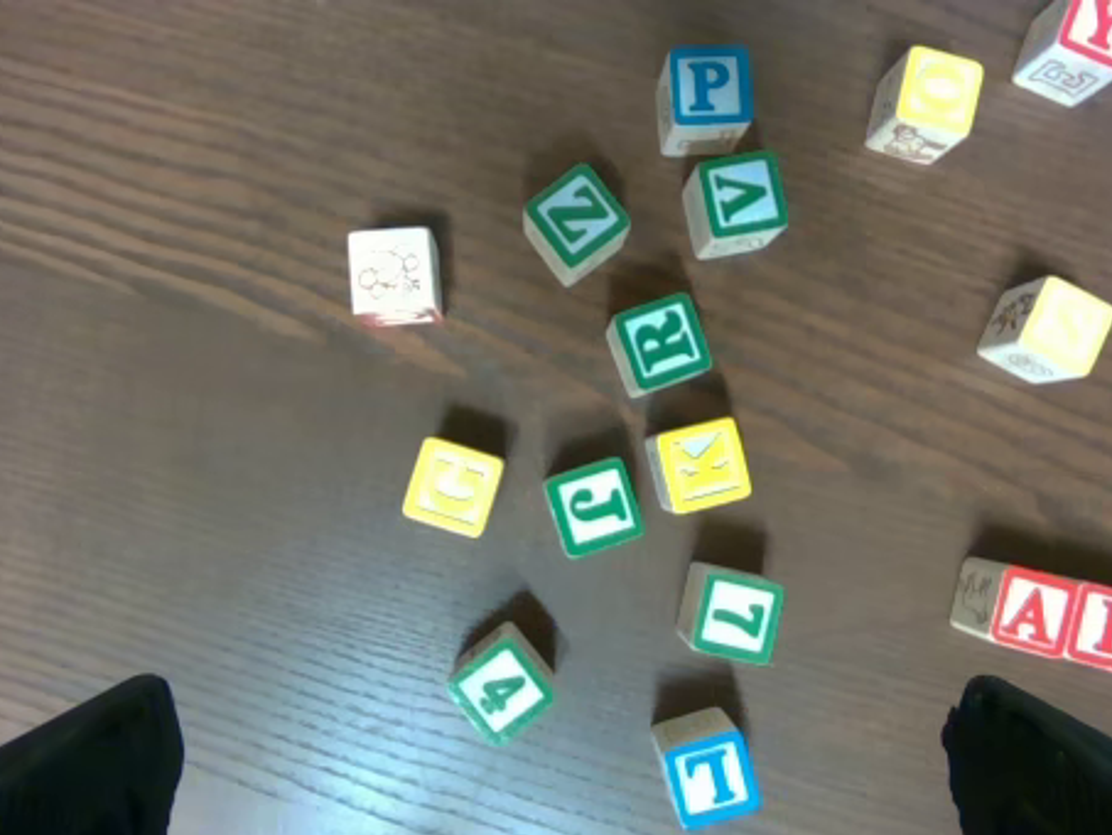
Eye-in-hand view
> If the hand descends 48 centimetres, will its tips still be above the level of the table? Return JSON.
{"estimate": false}
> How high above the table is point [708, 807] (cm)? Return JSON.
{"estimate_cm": 2.9}
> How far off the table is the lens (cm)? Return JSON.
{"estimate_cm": 32.1}
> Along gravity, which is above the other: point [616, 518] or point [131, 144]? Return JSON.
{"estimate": "point [616, 518]"}
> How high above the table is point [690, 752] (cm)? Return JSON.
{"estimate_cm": 3.0}
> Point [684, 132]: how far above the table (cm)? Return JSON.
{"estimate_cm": 2.5}
